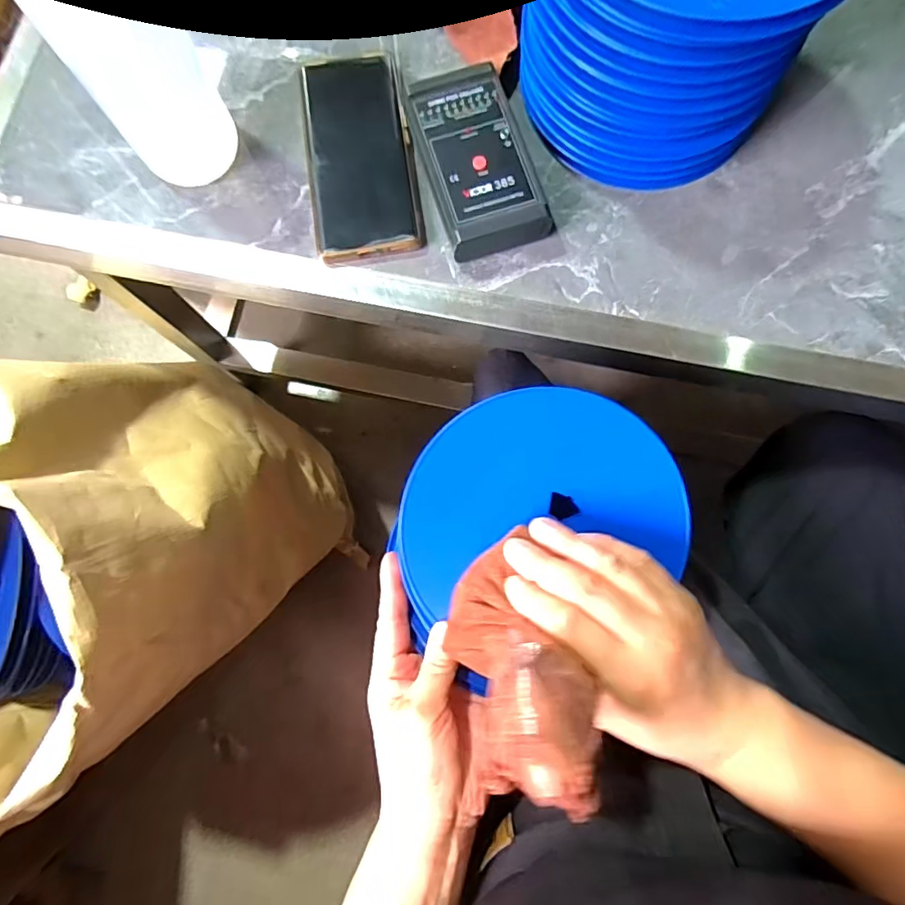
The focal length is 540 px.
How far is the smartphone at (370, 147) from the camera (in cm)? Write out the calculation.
Edge pixels: (344, 59), (373, 258)
Actual size across the view ≈ 15.0 cm
Size in the image = √((373 − 344)² + (258 − 59)²) = 201 px
Distance = focal length × actual size ÷ size in the image = 540 × 15.0 ÷ 201 = 40.3 cm
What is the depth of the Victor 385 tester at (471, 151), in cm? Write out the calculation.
Edge pixels: (447, 73), (508, 250)
Actual size across the view ≈ 13.5 cm
Size in the image = √((508 − 447)² + (250 − 73)²) = 187 px
Distance = focal length × actual size ÷ size in the image = 540 × 13.5 ÷ 187 = 39.0 cm
